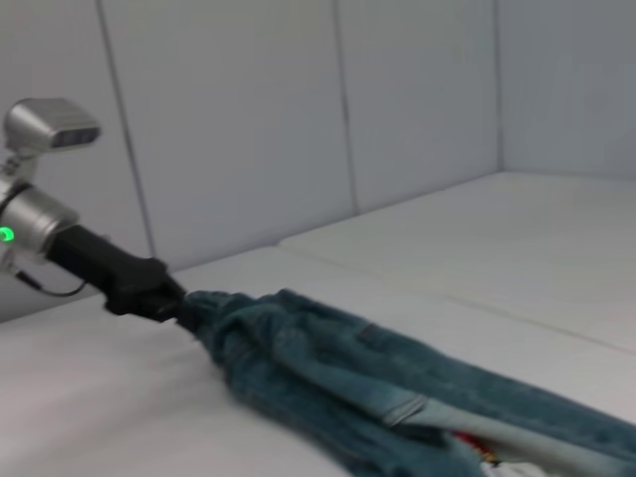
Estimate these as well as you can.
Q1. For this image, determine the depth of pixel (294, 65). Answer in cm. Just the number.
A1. 98.4

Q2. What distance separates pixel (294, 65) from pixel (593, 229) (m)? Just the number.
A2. 0.523

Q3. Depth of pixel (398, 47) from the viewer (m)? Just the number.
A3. 1.090

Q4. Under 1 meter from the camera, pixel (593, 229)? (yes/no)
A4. yes

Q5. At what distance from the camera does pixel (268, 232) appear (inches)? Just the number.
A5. 40.5

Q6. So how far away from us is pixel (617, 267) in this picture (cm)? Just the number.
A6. 70.7

